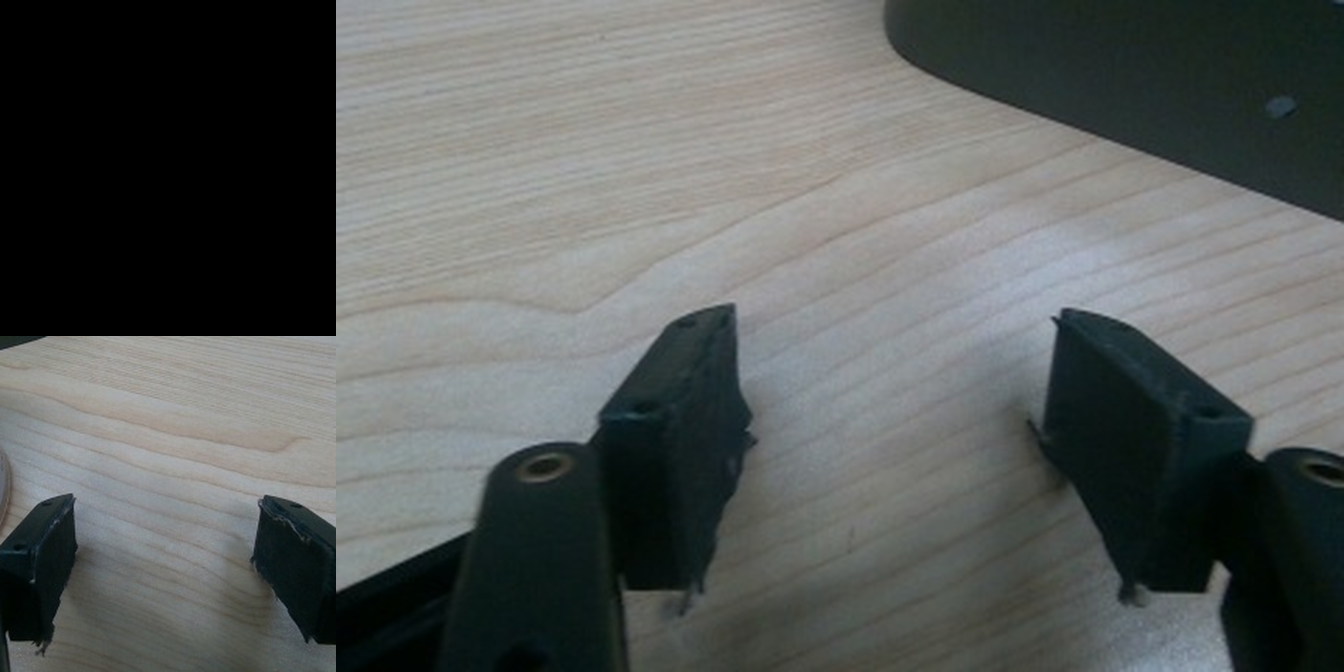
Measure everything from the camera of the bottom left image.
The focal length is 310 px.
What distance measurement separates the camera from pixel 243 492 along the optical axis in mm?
125

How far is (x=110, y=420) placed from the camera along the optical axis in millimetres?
138

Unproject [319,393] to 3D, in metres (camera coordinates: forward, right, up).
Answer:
(0.158, 0.073, 0.054)

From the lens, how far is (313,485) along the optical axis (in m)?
0.13

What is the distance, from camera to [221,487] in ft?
0.41

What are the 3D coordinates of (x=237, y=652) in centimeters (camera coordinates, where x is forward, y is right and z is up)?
(9.6, 2.1, -4.6)

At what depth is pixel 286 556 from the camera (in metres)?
0.08

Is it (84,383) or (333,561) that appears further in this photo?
(84,383)

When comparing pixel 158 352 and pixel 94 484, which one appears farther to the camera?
pixel 158 352

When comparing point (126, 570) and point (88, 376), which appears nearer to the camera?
point (126, 570)

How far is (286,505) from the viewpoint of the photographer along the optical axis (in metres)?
0.09

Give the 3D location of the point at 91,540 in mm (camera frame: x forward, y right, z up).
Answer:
(109, -28, -13)

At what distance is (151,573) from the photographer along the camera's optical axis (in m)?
0.10

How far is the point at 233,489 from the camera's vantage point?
0.12 meters

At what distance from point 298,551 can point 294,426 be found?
3.38 inches

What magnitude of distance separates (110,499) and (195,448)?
0.04 meters

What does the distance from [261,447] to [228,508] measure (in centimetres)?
3.5

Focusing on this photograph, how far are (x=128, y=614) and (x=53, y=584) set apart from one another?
1.33 inches

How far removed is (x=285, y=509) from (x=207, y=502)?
0.04 m

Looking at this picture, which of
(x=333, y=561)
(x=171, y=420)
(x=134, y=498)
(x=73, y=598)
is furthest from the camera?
(x=171, y=420)

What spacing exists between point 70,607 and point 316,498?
10.1 centimetres

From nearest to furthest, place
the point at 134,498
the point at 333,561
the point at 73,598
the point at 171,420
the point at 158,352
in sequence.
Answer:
1. the point at 333,561
2. the point at 73,598
3. the point at 134,498
4. the point at 171,420
5. the point at 158,352

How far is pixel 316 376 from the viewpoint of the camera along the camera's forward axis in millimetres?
164
